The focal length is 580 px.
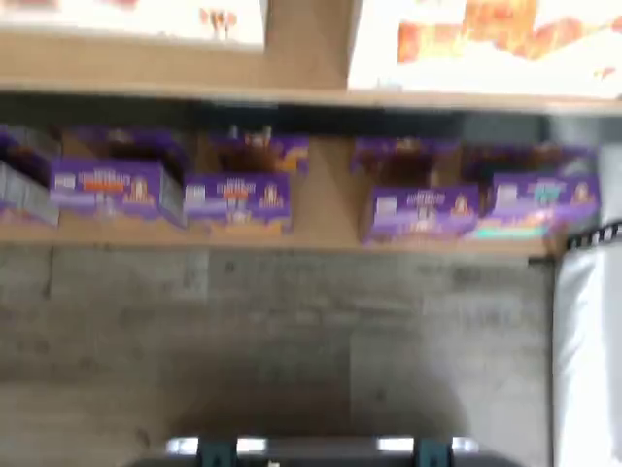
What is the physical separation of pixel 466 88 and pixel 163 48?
0.509 ft

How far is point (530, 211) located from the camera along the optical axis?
2.537 feet

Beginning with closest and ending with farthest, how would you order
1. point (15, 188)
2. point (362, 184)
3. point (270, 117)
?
point (270, 117)
point (15, 188)
point (362, 184)

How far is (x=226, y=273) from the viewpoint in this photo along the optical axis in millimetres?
1007

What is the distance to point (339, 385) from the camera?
3.234 feet

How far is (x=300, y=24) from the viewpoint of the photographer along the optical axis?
0.304m

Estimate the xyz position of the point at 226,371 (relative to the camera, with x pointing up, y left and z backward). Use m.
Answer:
(-0.213, 0.155, -0.987)

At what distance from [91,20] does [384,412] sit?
0.826 m

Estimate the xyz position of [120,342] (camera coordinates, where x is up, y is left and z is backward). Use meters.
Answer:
(-0.166, 0.333, -0.990)

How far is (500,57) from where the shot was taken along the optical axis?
0.262 metres

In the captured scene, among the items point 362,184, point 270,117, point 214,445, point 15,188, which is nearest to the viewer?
point 270,117

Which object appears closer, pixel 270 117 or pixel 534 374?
pixel 270 117

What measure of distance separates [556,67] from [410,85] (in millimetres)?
68

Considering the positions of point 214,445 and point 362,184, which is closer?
point 214,445

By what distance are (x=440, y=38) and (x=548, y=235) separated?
2.521 ft

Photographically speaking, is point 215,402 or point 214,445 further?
point 215,402

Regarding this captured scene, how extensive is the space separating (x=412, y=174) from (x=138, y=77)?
26.22 inches

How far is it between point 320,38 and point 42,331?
86.7cm

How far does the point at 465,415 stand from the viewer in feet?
3.224

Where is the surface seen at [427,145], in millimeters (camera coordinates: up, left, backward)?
(131, -143, -779)

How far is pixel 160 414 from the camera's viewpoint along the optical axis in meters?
0.976

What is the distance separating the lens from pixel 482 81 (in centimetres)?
28.8

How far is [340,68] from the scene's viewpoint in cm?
30.3
